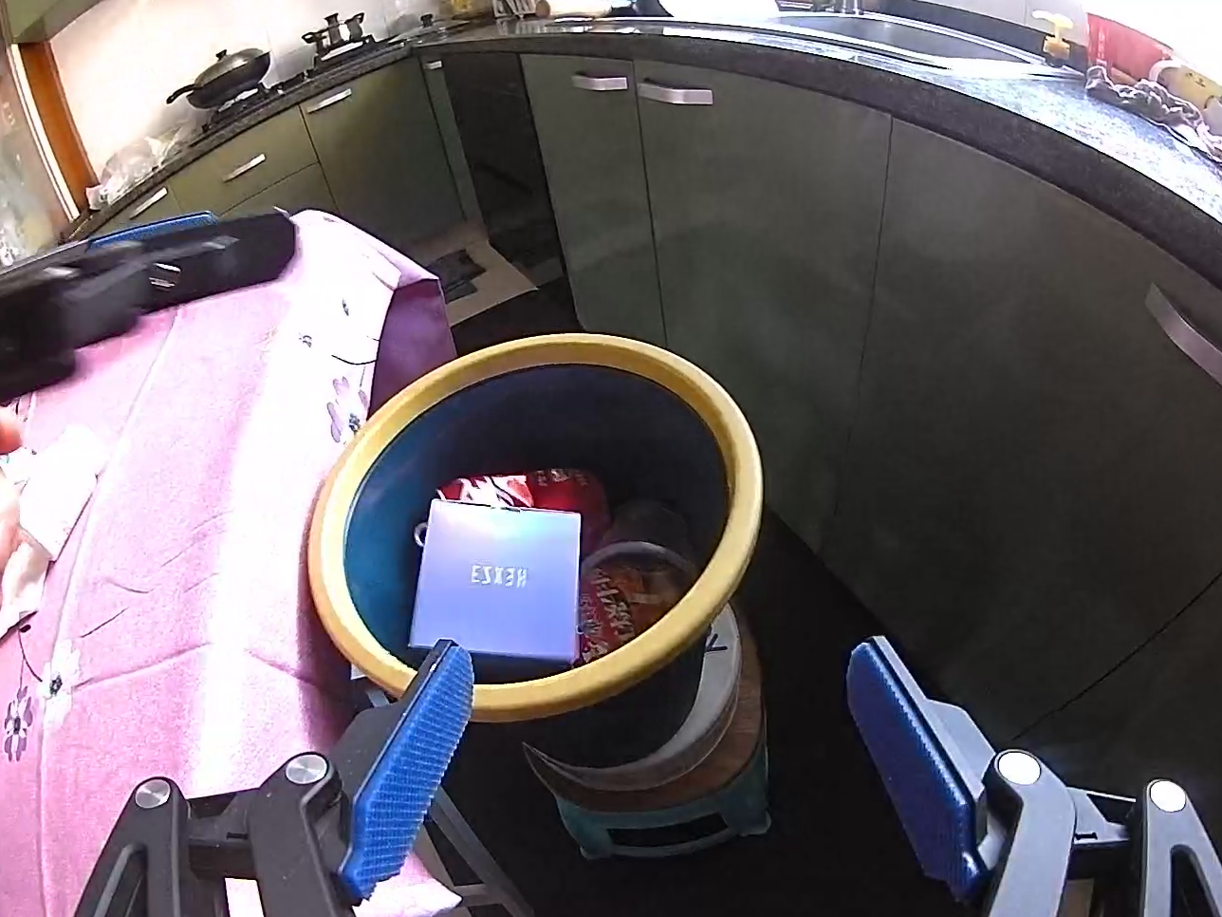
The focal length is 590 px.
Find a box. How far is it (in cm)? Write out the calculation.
Pixel: (497, 578)
Opposite edges: (417, 574), (579, 587)
Span in pixels = √((579 − 417)² + (587 − 574)²) = 163 px
Real span ≈ 7.9 cm
Distance = focal length × real span ÷ span in pixels = 590 × 7.9 ÷ 163 = 28.6 cm
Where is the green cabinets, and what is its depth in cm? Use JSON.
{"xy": [753, 208], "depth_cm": 58.7}
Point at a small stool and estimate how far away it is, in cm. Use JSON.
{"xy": [668, 815], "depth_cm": 51.3}
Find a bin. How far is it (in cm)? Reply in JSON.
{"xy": [734, 455], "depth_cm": 27.7}
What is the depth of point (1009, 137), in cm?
28.6
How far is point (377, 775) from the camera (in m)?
0.073
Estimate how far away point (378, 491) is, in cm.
32.0
